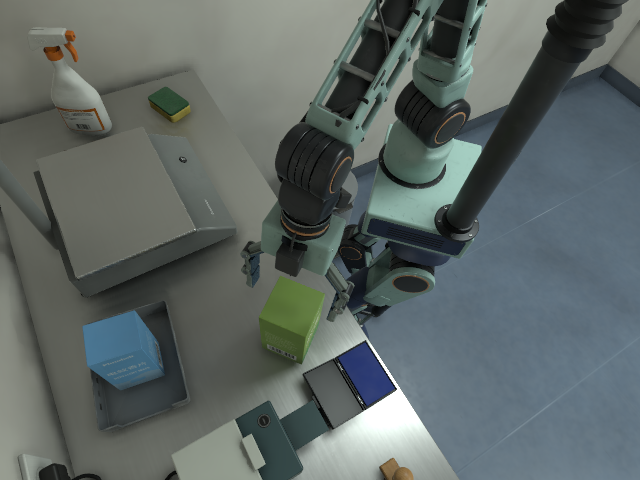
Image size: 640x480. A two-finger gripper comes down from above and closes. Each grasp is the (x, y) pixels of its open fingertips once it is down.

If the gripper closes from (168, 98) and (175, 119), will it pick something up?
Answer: No

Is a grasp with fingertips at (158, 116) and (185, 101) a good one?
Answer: Yes

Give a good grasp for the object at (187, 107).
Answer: [[164, 121], [191, 104]]

